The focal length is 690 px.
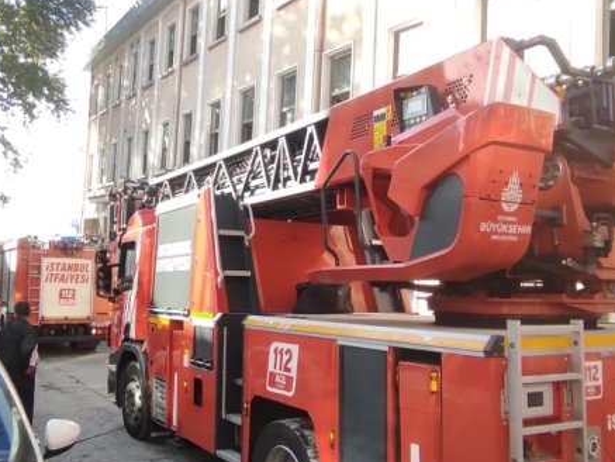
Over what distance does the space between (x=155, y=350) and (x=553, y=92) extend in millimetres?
4838

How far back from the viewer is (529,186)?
149 inches

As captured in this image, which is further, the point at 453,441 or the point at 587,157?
the point at 587,157

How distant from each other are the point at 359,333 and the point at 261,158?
9.57ft

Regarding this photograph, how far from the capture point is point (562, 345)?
3.45 metres

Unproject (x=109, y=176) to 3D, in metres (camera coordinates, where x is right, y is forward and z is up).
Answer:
(-7.95, 27.22, 2.16)

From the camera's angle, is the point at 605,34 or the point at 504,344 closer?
the point at 504,344

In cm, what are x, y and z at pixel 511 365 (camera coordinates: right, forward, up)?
(91, 319, -60)

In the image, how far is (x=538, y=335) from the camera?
3364mm

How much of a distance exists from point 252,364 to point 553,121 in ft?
9.12

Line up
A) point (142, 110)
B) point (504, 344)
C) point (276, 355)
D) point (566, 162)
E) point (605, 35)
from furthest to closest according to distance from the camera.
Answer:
point (142, 110)
point (605, 35)
point (276, 355)
point (566, 162)
point (504, 344)

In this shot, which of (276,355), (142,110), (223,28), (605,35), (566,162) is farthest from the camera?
(142,110)

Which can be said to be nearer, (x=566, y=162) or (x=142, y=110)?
(x=566, y=162)

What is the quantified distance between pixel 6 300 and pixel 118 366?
1246 centimetres

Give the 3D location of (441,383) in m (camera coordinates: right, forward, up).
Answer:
(0.64, 3.41, -0.74)

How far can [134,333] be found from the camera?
26.1 feet

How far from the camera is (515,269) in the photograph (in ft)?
13.5

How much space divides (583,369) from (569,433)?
0.31 meters

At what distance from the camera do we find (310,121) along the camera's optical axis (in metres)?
5.88

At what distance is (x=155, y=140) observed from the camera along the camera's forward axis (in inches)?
880

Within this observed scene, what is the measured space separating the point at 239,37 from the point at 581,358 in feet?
50.1

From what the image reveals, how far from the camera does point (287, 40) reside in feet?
50.3

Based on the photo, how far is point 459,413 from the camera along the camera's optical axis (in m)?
3.30
